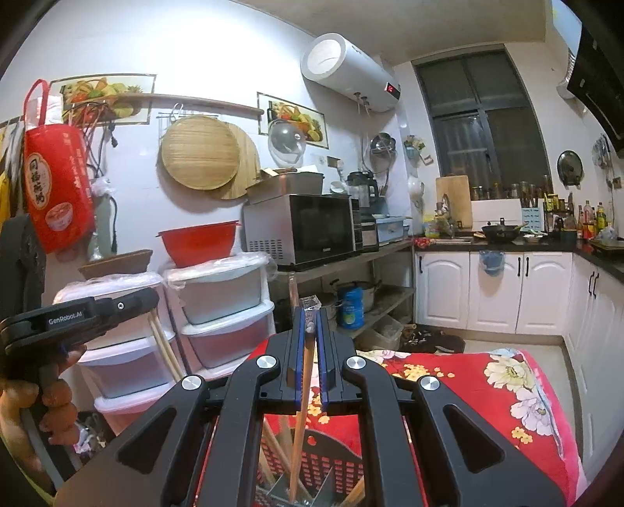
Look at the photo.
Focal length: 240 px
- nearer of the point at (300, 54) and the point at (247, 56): The point at (247, 56)
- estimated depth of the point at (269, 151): 47.9 in
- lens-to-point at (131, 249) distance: 29.1 in
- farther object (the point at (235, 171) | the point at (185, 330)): The point at (235, 171)
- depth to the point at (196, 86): 34.2 in
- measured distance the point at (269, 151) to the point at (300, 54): 39.1 in
